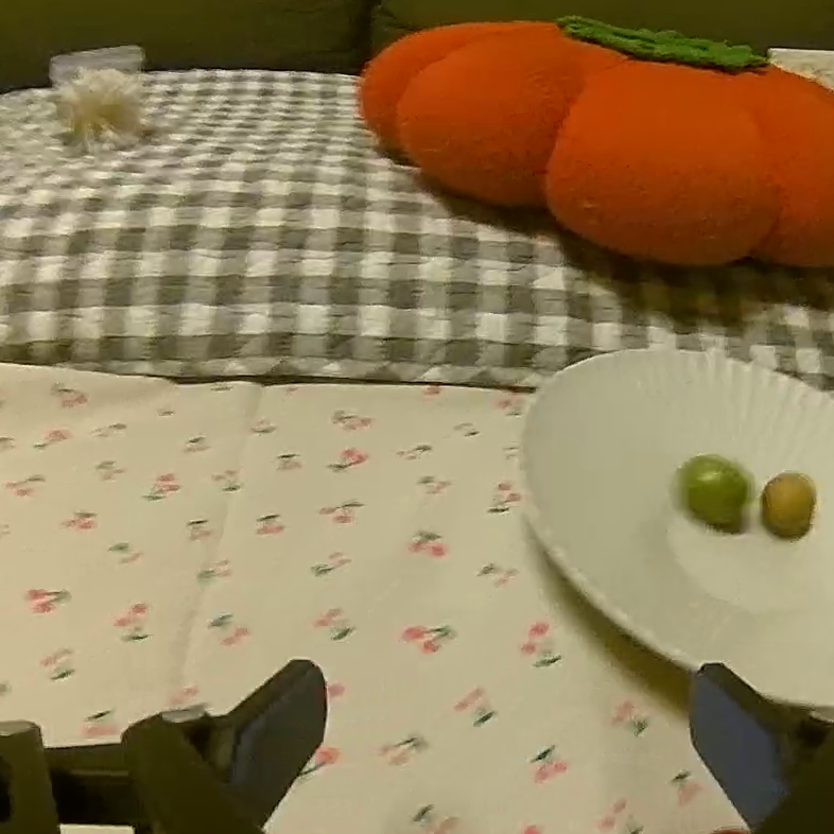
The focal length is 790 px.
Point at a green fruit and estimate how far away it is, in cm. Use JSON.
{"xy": [710, 483], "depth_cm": 33.1}
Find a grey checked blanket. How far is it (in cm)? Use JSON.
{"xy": [256, 239], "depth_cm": 39.4}
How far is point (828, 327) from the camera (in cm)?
44.7
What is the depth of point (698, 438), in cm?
36.9
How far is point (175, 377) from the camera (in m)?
0.38
